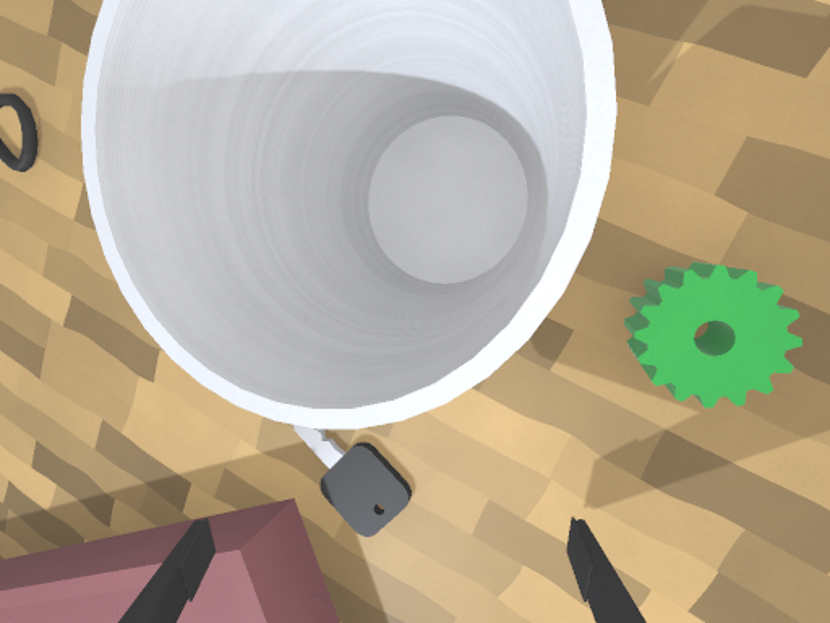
Find the left/right offset of the gear at x=725, y=348 relative to the tips of the gripper. (in m) Number only. Positive means right.
0.080
Should the arm shift up or down, in the image from its camera, to be aimed at the cup at x=346, y=189?
up
Must the end effector translate rightward to align with the cup at x=346, y=189?
No.
How far past the fingertips, in the pointing direction, is the key at x=359, y=482, in m? Number only.
0.027
